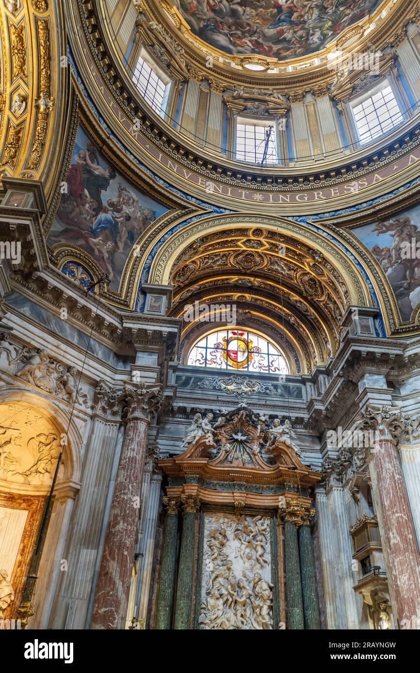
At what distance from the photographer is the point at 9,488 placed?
11.1 m

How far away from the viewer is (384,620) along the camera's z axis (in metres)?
11.6

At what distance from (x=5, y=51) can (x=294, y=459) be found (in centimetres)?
1312

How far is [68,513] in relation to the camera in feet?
34.0

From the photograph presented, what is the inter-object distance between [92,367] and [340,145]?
12791 millimetres

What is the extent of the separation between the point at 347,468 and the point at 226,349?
6.41 m

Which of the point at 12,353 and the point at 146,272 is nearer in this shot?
the point at 12,353

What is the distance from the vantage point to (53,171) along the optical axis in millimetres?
12211

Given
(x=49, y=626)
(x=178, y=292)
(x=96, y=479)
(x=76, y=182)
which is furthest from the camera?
(x=178, y=292)

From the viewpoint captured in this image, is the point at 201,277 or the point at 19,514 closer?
the point at 19,514

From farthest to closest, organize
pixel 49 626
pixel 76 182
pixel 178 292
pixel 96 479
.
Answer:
pixel 178 292, pixel 76 182, pixel 96 479, pixel 49 626

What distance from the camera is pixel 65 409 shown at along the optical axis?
1120 centimetres

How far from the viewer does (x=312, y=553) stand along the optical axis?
1436 centimetres

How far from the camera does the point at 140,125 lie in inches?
639

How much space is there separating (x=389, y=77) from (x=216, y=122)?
21.7 ft

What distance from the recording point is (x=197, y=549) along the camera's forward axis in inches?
543

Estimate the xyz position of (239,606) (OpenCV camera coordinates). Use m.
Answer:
(0.79, 7.18, 13.20)

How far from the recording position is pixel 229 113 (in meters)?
20.2

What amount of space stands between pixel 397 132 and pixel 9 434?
48.9 feet

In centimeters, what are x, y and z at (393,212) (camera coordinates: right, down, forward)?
(576, -390, 1566)

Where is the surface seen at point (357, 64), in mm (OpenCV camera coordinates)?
(5826, -10778, 19703)

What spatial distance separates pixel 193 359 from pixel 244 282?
12.0ft

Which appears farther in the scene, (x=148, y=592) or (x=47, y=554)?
(x=148, y=592)
